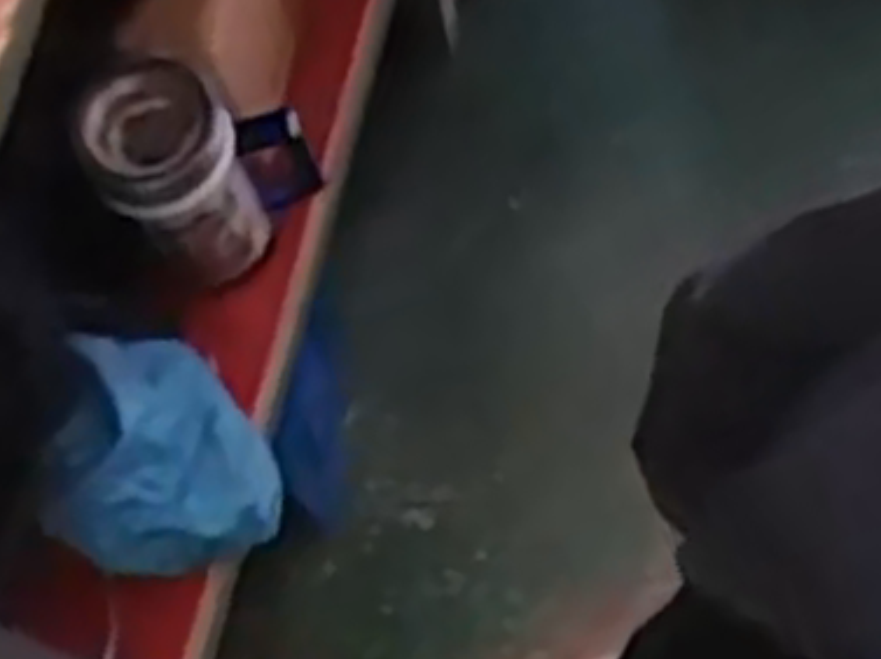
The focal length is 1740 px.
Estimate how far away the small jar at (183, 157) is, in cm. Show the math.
Opposite edges: (115, 71), (235, 279)
Actual size ≈ 13.7 cm
Size in the image = √((235 - 115)² + (279 - 71)²) = 240 px
Distance = focal length × actual size / size in the image = 1740 × 13.7 / 240 = 99.3 cm
